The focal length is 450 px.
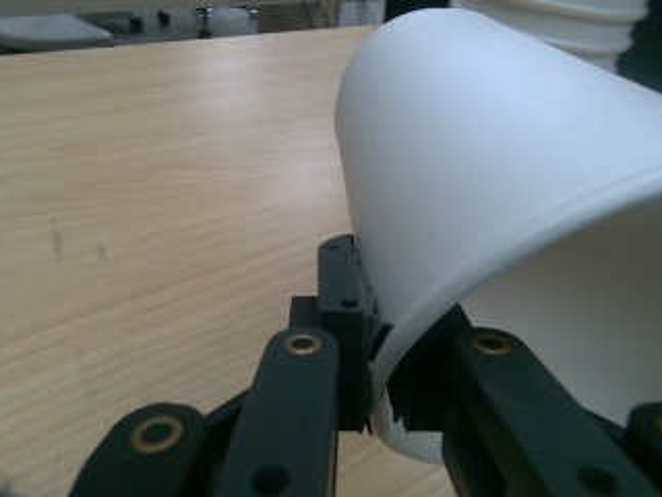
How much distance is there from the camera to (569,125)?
0.072 metres

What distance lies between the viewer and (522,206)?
66mm

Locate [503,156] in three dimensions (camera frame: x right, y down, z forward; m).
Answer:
(0.028, -0.015, 0.074)

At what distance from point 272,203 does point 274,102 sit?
0.496 feet

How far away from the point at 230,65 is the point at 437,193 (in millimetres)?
431

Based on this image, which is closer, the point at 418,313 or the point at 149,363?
the point at 418,313

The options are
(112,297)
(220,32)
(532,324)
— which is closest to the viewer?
(532,324)

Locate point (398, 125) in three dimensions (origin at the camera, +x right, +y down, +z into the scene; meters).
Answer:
(0.015, -0.027, 0.099)

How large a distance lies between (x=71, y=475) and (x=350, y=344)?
0.146 meters

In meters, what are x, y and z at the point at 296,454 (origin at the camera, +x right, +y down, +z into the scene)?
(-0.004, 0.024, 0.052)

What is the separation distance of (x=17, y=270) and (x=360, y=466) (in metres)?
0.197

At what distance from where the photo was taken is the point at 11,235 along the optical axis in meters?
0.245

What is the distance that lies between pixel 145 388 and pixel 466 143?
0.559ft

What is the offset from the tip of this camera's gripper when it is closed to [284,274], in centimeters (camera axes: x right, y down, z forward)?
(-3.3, 1.2, 13.7)

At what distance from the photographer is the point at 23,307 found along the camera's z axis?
212 mm

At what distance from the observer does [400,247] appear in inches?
3.24

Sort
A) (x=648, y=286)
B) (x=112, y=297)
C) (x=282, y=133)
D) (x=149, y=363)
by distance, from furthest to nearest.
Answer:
(x=282, y=133), (x=112, y=297), (x=149, y=363), (x=648, y=286)

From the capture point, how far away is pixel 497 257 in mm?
65

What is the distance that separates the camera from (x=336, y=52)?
0.514 meters

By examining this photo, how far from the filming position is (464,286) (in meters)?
0.068

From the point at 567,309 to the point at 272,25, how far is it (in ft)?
6.950

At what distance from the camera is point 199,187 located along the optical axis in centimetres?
29.9

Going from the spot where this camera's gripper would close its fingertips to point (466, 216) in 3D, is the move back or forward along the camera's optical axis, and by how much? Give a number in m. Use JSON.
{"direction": "back", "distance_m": 0.040}

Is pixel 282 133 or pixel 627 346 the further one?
pixel 282 133

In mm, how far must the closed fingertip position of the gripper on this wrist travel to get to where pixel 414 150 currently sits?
32

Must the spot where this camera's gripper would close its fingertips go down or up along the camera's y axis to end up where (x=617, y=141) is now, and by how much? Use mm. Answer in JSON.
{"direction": "up", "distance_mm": 18}
